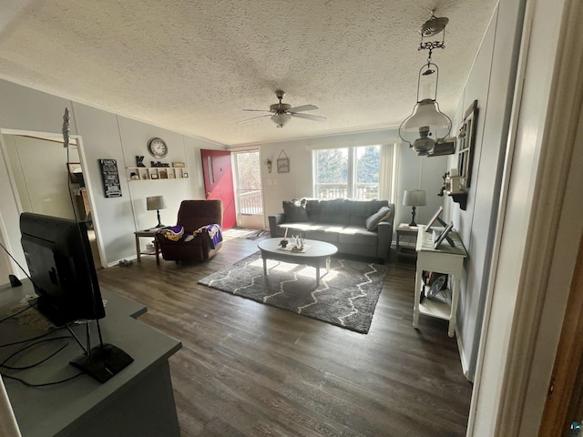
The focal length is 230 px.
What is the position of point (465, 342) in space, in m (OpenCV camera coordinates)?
(1.24, 0.88, 1.66)

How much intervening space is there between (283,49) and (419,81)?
1470 millimetres

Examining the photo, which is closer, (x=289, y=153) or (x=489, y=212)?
(x=489, y=212)

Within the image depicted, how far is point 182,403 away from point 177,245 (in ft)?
8.21

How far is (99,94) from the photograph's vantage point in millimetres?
3066

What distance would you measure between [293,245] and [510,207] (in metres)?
2.44

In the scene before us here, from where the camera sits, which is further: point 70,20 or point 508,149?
point 70,20

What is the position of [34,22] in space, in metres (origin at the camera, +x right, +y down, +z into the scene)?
(-2.08, -1.59, 1.88)

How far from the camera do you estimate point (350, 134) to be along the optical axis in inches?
175

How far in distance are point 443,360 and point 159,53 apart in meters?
3.51

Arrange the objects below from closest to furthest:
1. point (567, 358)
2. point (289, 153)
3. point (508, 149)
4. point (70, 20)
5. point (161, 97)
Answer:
point (567, 358) < point (508, 149) < point (70, 20) < point (161, 97) < point (289, 153)

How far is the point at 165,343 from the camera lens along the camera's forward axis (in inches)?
35.3

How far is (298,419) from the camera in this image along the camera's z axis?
1.34 m

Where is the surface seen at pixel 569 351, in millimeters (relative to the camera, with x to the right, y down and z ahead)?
(644, 309, 539)

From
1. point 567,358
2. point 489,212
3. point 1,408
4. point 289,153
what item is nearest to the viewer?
point 1,408

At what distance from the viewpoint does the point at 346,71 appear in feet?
7.70

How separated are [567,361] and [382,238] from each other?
3.01m

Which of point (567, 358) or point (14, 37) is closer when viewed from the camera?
point (567, 358)

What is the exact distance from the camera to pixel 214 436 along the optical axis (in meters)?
1.27

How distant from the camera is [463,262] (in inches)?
71.6

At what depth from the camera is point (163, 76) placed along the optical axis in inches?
102

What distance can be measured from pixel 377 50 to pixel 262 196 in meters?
4.12

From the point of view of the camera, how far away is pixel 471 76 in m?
2.12
